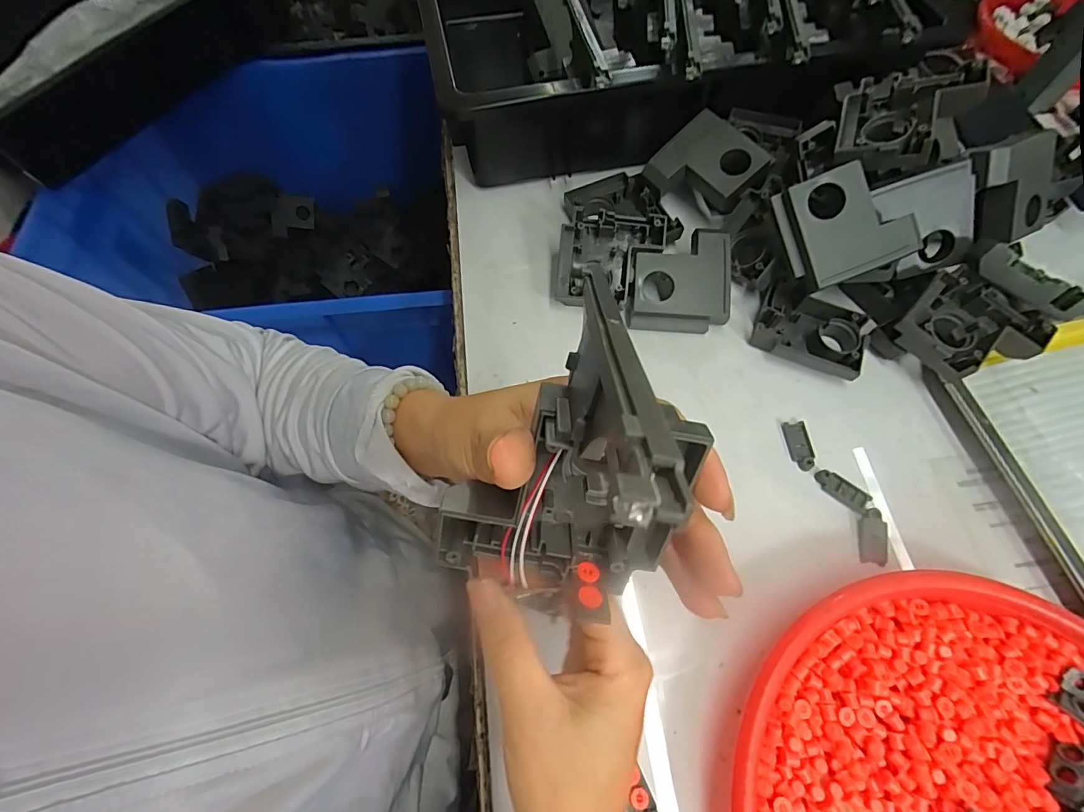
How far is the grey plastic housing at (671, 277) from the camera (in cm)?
36.8
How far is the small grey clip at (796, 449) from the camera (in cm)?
33.1
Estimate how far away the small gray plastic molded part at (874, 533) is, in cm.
30.2
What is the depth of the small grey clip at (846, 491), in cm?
31.6
